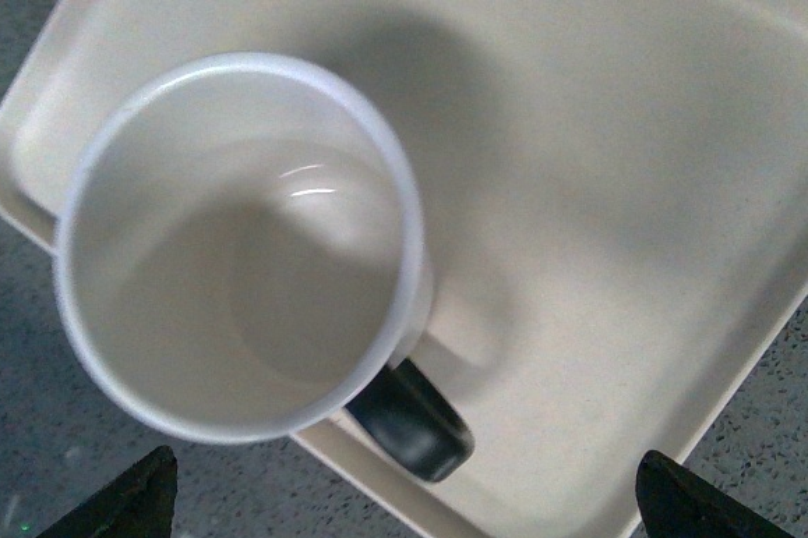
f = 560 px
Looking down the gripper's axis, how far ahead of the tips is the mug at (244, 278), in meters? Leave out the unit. 0.13
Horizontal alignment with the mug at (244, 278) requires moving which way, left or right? left
